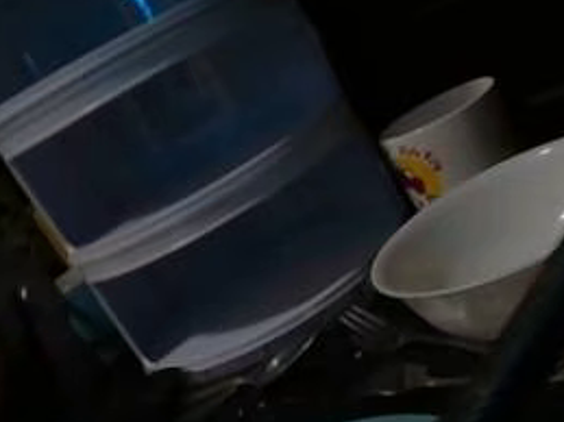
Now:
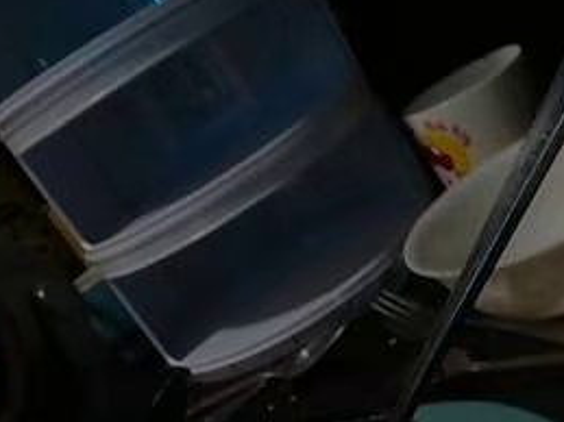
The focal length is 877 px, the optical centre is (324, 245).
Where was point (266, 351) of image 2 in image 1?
[239, 358]
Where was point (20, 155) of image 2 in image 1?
[10, 160]
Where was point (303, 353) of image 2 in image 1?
[273, 362]
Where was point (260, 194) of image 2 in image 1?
[239, 208]
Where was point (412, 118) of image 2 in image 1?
[388, 142]
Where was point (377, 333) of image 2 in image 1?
[345, 346]
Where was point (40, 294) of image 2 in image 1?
[22, 294]
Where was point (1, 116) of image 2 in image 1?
out of view
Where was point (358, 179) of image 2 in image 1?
[334, 197]
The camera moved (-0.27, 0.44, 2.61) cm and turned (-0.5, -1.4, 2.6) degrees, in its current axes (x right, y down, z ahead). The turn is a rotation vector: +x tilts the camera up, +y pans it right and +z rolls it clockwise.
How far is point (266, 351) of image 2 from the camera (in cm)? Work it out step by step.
Same point in image 1: (239, 358)
Lens distortion: small
With the camera's turn undone = (239, 358) rotated by (0.5, 1.4, -2.6) degrees = (266, 353)
Shift in y = 353 − 351 = 2 px, too small to triangulate
Depth ≈ 53.5 cm
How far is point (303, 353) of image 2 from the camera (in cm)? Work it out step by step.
Same point in image 1: (273, 362)
Lens distortion: small
With the camera's turn undone = (273, 362) rotated by (0.5, 1.4, -2.6) degrees = (300, 356)
Shift in x = 300 − 303 = -3 px, too small to triangulate
Depth ≈ 51.6 cm
